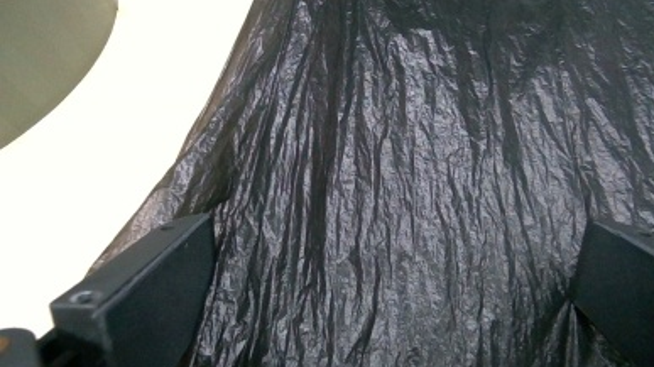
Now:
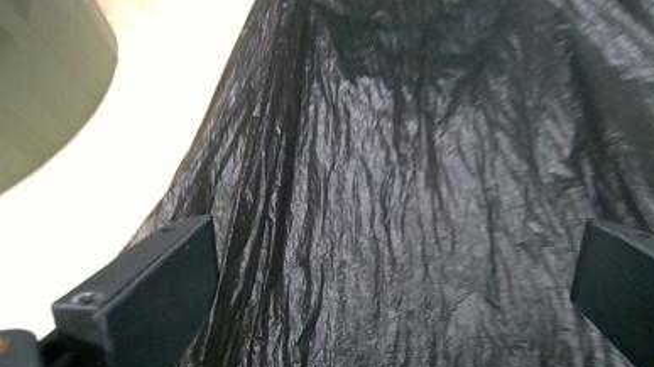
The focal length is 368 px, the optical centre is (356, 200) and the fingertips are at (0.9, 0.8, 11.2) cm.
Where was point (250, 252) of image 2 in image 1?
[283, 239]
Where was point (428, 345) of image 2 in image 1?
out of view
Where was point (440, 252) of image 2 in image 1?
[528, 245]
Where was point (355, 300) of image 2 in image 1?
[421, 304]
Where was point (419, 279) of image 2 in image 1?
[504, 280]
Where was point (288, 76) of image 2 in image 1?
[326, 26]
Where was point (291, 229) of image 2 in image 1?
[334, 209]
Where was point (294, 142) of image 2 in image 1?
[336, 104]
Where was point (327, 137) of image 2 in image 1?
[376, 98]
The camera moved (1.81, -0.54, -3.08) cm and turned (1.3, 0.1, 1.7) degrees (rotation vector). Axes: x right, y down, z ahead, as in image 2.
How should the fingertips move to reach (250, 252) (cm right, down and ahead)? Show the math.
In image 1: (283, 239)
Lens distortion: small
Corrected for the turn = (283, 239) rotated by (-1.3, -0.1, -1.7) degrees = (283, 250)
Disparity in x = 283 − 250 = 33 px
Pixels from centre = 283 − 356 = -73 px
Depth = (focal length × move right − pixels from centre × move ahead) ÷ disparity = (368 × 1.81 − (-73) × (-3.08)) ÷ 33 = (666.08 − 224.84) ÷ 33 = 441.24 ÷ 33 = 13.4 cm
Right of the camera = (x − centre x) × depth ÷ focal length = (250 − 356) × 13.4 ÷ 368 = -3.9 cm
Down from the camera = (y − centre y) × depth ÷ focal length = (252 − 200) × 13.4 ÷ 368 = 1.9 cm
From the fingertips = (right, down, depth) − fingertips = (-3.9, 1.9, 13.4) − (0.9, 0.8, 11.2) = (-4.8, 1.1, 2.2) cm
Between the fingers? no
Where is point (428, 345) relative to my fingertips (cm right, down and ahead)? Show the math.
In image 1: out of view, so can't triangulate
Depth ≈ 11.9 cm
Right of the camera = (x − centre x) × depth ÷ focal length = (428 − 356) × 11.9 ÷ 368 = 2.3 cm
Down from the camera = (y − centre y) × depth ÷ focal length = (345 − 200) × 11.9 ÷ 368 = 4.7 cm
From the fingertips = (right, down, depth) − fingertips = (2.3, 4.7, 11.9) − (0.9, 0.8, 11.2) = (1.4, 3.9, 0.7) cm
Between the fingers? no
